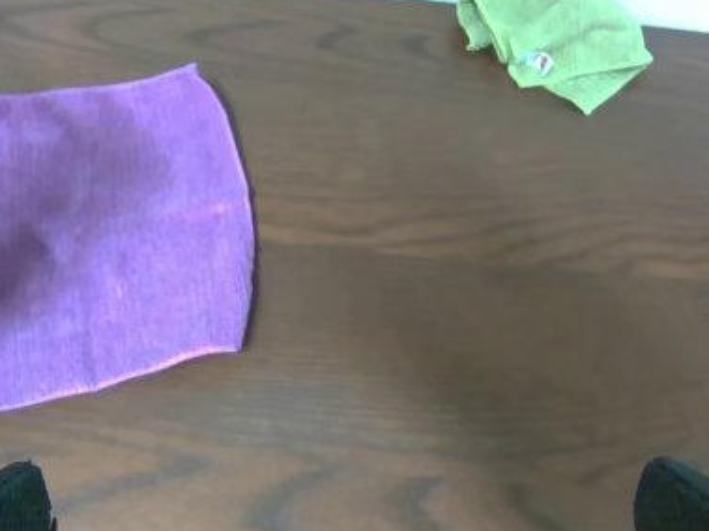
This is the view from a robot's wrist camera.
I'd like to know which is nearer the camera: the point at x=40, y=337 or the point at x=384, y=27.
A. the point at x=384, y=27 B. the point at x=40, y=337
B.
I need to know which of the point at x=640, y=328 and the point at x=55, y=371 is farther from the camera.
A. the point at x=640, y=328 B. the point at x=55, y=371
A.
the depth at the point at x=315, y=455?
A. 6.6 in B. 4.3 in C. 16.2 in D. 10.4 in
C.
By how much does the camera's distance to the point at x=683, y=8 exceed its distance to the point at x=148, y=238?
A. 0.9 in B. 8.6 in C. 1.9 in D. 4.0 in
B.
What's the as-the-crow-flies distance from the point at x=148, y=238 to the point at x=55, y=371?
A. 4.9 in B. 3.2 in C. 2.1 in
A.
